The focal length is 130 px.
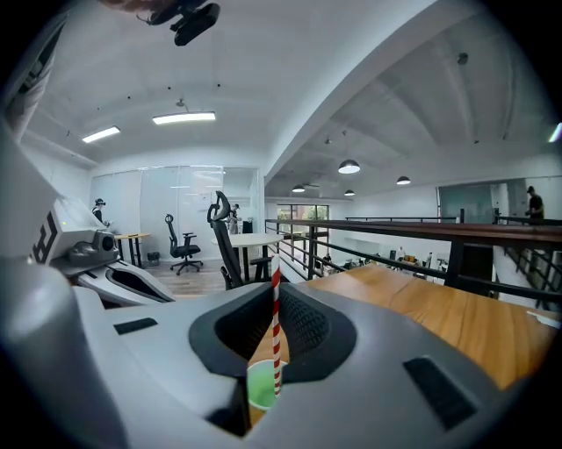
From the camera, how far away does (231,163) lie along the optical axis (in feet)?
10.547

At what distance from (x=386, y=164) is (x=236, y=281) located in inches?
297.16

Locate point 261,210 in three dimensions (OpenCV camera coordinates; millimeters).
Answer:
(-500, -313, 3493)

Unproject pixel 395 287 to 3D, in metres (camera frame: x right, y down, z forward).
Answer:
(0.453, 0.257, 0.393)

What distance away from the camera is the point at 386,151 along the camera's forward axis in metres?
4.041

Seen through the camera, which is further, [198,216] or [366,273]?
[198,216]

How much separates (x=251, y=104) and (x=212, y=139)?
1.400 meters

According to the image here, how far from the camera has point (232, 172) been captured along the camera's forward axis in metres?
3.508

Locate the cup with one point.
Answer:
(262, 387)

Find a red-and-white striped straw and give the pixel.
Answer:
[277, 325]

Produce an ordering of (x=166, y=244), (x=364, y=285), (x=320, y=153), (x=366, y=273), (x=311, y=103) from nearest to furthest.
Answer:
(x=364, y=285)
(x=366, y=273)
(x=311, y=103)
(x=166, y=244)
(x=320, y=153)

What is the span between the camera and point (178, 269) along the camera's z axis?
2403 millimetres

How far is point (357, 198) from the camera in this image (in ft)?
23.399

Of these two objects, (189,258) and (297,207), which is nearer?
(189,258)

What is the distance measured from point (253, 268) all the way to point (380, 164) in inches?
274.72

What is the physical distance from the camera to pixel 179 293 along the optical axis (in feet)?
5.299

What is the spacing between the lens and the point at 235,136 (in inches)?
126.38

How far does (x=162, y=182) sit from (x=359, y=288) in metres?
4.245

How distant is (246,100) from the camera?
89.55 inches
